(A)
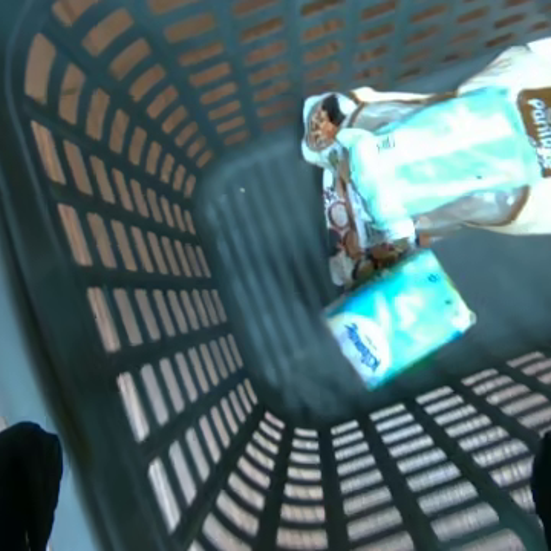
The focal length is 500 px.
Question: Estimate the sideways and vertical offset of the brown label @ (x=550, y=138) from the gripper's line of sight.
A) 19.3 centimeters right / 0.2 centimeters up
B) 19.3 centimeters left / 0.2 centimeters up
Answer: A

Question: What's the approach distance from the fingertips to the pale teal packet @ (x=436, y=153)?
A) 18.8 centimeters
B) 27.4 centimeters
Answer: B

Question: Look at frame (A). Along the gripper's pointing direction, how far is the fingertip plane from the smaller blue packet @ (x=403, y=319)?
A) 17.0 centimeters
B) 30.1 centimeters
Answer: A

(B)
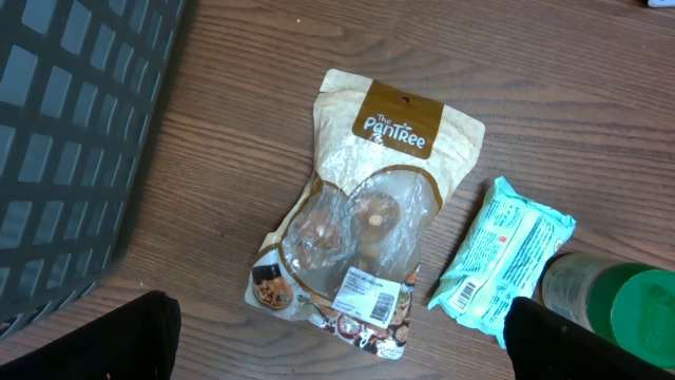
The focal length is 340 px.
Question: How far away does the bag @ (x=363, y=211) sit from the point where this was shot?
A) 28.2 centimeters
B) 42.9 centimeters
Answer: A

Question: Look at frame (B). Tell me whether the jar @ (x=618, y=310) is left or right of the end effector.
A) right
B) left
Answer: A

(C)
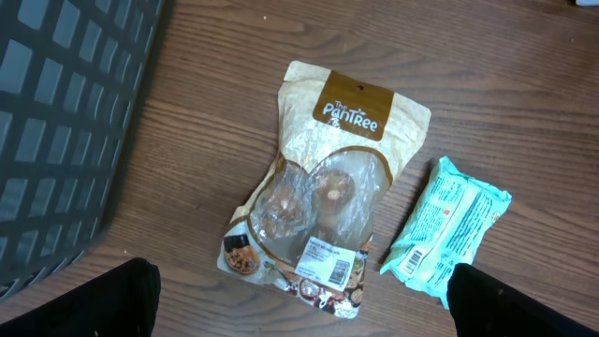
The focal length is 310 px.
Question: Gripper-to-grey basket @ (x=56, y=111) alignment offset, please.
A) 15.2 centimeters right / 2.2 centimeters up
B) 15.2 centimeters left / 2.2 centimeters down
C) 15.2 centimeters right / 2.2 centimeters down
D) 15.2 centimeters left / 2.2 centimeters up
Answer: D

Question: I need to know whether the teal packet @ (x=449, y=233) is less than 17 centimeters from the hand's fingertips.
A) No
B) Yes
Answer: A

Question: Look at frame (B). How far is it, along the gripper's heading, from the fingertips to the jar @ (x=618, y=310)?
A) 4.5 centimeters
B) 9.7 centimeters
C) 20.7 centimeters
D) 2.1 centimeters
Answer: B

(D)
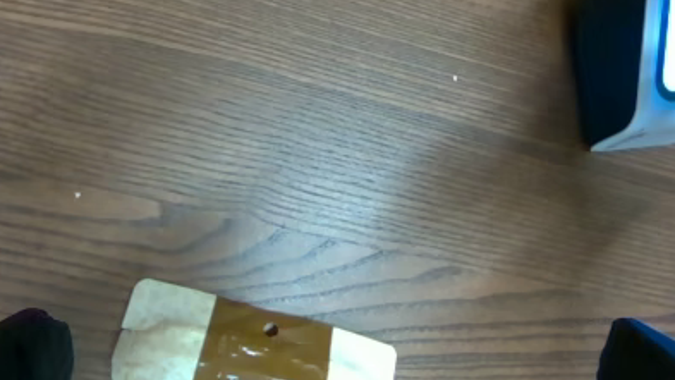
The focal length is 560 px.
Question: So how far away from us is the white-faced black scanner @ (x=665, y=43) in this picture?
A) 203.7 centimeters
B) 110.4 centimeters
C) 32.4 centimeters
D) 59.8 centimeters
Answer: C

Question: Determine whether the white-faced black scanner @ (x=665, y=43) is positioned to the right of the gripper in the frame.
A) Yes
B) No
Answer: A

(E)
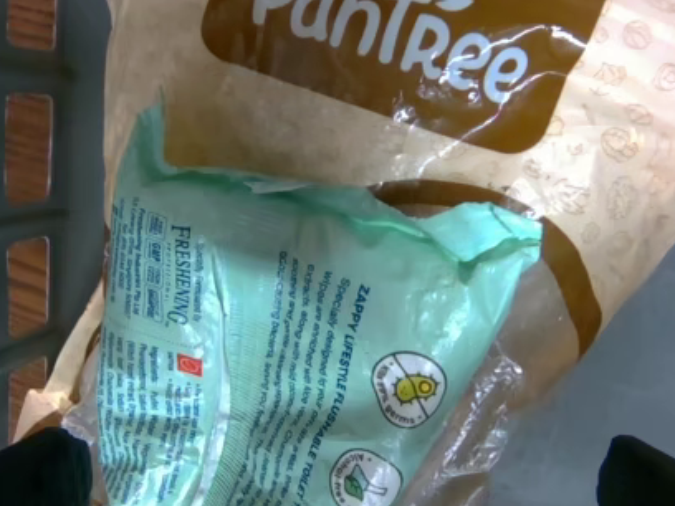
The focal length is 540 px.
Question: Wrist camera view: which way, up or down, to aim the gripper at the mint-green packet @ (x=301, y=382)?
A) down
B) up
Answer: B

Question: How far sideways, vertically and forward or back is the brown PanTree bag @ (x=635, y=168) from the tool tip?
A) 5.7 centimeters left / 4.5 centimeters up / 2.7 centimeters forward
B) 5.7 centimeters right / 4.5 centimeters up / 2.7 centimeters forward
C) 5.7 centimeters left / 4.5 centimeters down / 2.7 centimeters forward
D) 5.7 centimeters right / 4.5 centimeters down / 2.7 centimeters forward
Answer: B

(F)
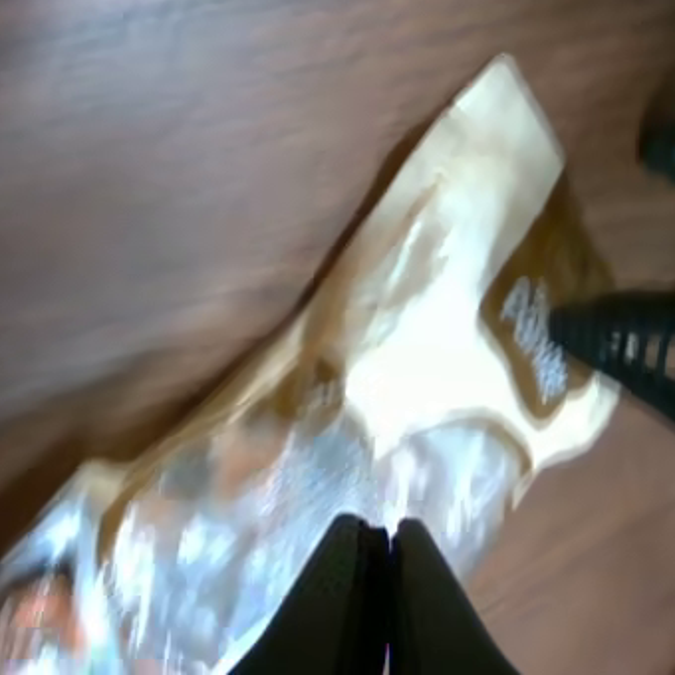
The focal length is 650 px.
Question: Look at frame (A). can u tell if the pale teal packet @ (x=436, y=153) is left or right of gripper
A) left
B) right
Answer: B

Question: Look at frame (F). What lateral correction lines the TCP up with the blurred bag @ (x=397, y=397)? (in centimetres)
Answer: 0.7 centimeters right

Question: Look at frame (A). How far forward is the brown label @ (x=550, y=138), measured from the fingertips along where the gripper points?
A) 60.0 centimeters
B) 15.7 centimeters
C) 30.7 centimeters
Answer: C

